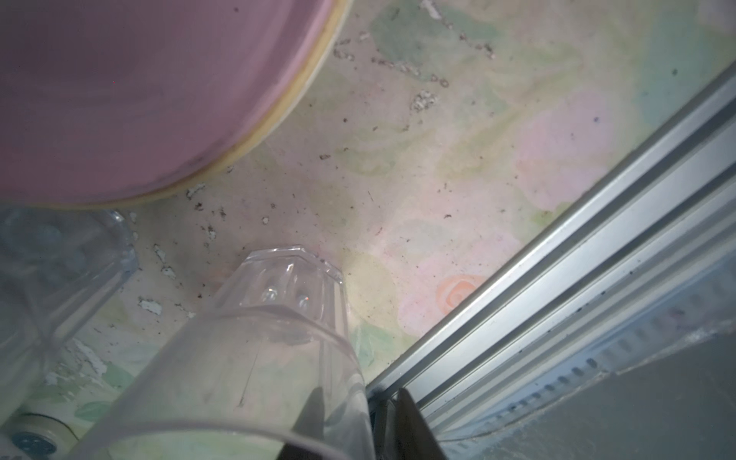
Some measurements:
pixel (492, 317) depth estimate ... 16.3cm
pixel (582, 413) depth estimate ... 21.0cm
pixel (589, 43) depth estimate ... 9.9cm
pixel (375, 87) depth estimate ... 10.3cm
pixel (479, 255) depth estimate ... 14.1cm
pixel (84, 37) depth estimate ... 8.0cm
